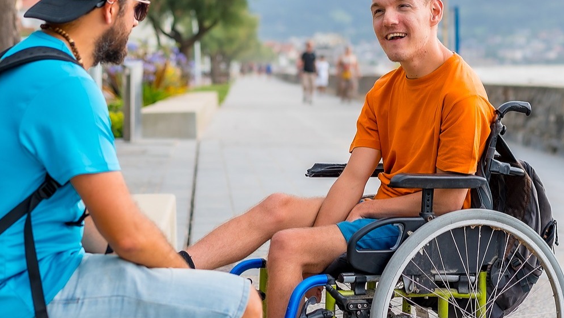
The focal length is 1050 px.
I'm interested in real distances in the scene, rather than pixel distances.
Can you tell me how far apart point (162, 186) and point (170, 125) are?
20.2 feet

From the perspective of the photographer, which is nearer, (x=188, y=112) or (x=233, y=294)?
(x=233, y=294)

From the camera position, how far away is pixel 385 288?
3148mm

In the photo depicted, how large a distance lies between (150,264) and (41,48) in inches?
23.4

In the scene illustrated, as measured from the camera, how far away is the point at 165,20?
54.9 metres

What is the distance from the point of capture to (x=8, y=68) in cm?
250

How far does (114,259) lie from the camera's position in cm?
265

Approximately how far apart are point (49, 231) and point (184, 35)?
49.4 metres

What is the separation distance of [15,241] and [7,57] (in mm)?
449

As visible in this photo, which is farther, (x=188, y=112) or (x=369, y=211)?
(x=188, y=112)

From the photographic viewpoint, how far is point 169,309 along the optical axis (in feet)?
8.40

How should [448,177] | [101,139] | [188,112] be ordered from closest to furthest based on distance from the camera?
[101,139] → [448,177] → [188,112]

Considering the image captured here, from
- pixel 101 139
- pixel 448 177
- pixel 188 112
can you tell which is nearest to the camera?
pixel 101 139

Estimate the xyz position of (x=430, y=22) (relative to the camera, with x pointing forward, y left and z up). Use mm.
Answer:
(3626, -503, 462)

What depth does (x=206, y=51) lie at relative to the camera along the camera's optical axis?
77.1 metres

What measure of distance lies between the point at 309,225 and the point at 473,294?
65 centimetres

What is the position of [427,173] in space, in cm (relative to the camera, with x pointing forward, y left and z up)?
(355, -48, -5)

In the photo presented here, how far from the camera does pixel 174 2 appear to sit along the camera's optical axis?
46024 millimetres

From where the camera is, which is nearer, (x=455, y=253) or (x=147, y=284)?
(x=147, y=284)

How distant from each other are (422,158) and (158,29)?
44778 mm

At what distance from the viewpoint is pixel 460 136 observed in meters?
3.39

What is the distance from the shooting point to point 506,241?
342 cm

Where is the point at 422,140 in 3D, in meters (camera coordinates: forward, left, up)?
(3.56, -0.47, 0.06)
